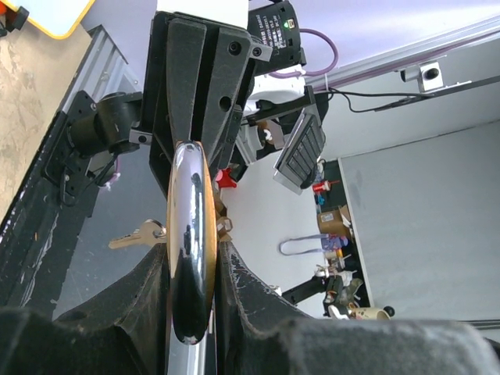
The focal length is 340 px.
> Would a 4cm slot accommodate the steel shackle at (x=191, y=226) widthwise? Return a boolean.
True
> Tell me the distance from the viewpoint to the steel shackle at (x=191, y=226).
About 0.114m.
